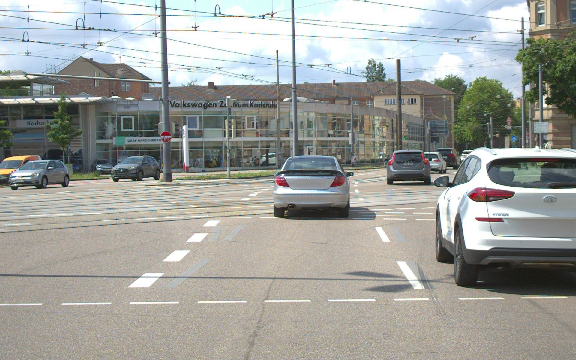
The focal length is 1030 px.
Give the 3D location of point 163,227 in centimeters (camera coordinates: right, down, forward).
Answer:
(-243, 100, 2041)

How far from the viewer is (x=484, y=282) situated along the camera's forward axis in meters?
11.5

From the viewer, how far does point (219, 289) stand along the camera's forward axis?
11.8 m

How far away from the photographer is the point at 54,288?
39.2 feet

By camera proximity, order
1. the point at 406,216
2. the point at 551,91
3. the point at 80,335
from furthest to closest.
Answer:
1. the point at 551,91
2. the point at 406,216
3. the point at 80,335

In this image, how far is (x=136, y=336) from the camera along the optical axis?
8.71 metres

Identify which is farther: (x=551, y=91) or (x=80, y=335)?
(x=551, y=91)

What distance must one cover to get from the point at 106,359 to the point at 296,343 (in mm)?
1617

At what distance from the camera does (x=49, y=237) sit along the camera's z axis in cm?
1821

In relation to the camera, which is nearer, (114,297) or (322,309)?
(322,309)

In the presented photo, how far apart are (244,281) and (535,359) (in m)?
5.38

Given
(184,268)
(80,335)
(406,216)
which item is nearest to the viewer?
(80,335)

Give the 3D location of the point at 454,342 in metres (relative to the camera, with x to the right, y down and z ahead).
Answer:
(1.40, 1.36, 8.52)

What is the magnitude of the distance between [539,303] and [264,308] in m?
2.89

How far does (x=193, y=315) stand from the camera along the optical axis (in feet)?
32.4

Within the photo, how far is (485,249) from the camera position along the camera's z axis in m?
11.2

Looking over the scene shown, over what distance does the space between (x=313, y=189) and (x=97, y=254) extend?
7.22 m

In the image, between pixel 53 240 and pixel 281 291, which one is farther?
pixel 53 240

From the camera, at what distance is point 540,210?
1093 centimetres

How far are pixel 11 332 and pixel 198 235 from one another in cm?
970

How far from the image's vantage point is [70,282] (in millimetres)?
12593

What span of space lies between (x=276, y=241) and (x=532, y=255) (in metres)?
7.53

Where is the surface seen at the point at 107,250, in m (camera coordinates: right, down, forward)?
(-2.83, 1.17, 16.31)
